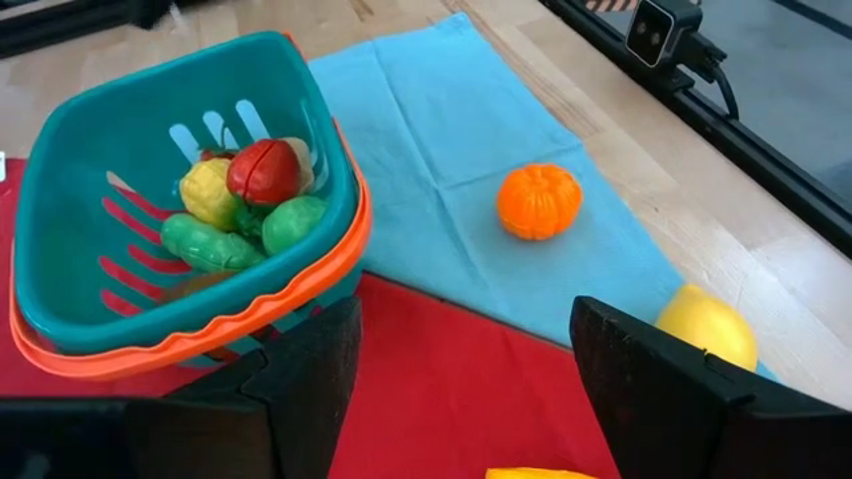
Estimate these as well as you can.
Query: From the camera's view, which side of the gripper, right or left, is the same side the orange ribbed toy fruit at column 539, row 197 is on?
Result: Right.
Query: If I tell the robot to shift its gripper leftward in the camera frame, will that help it reach the orange ribbed toy fruit at column 539, row 197?
Result: No.
